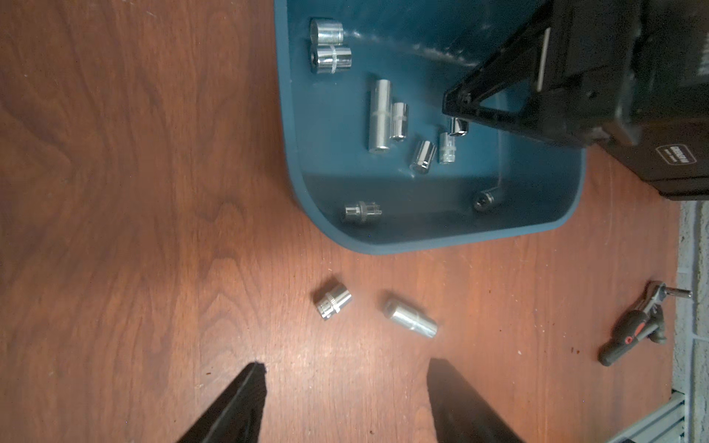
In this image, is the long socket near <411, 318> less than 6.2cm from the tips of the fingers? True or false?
False.
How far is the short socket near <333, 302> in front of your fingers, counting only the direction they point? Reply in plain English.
Around 7.3cm forward.
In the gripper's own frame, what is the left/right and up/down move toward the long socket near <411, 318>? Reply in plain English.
You'd move 5.0cm right and 6.7cm down.
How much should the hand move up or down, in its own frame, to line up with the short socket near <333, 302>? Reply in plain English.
Go 3.9cm down.
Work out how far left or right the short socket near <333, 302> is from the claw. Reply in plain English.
Roughly 1.2cm left.
